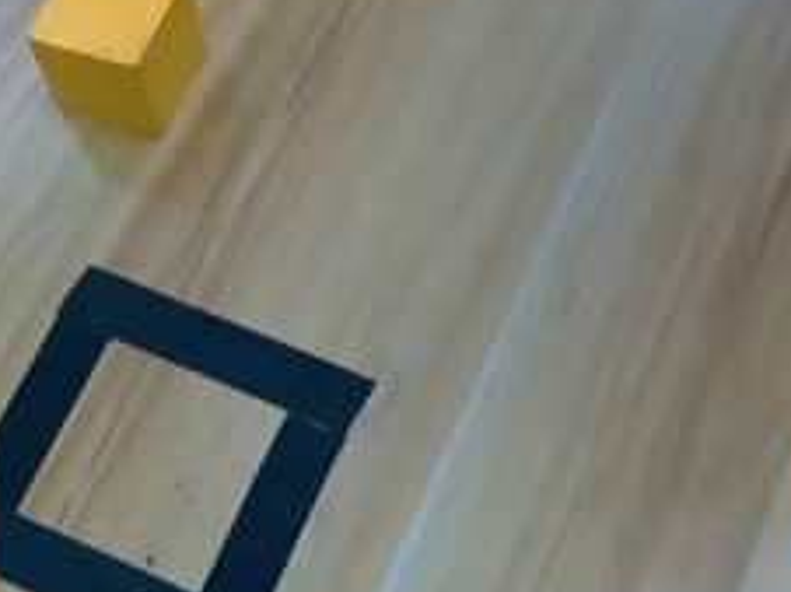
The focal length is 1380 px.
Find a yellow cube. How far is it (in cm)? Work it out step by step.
Pixel: (117, 40)
Edges: (40, 16), (201, 62)
Size in pixels = sqrt((201 - 40)^2 + (62 - 16)^2) = 167 px
Physical size ≈ 5.5 cm
Depth = focal length * physical size / size in pixels = 1380 * 5.5 / 167 = 45.4 cm
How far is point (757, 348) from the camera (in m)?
0.408
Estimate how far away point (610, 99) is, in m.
0.445
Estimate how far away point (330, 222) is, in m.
0.440
